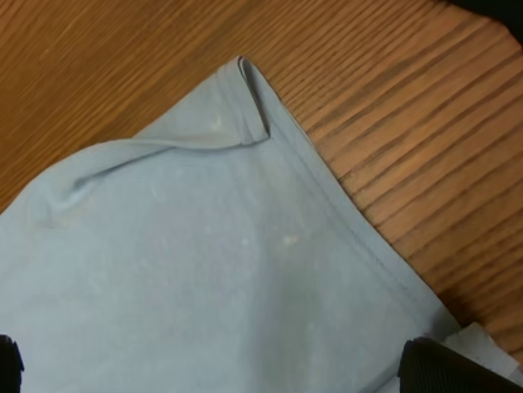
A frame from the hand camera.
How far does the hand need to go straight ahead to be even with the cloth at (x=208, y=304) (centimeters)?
~11.9 centimeters
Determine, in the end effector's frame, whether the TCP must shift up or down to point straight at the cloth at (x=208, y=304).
Down
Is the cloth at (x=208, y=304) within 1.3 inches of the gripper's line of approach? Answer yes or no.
No
